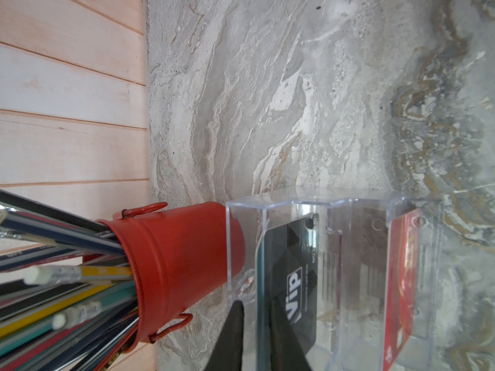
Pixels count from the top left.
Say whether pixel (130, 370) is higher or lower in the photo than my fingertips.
Lower
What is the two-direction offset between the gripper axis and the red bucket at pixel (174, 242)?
63 mm to the left, then 21 mm down
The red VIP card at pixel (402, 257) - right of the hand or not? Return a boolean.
True
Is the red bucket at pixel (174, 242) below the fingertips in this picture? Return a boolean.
False
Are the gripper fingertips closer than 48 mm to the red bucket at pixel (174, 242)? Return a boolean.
False
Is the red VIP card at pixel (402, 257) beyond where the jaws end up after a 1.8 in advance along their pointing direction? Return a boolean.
False
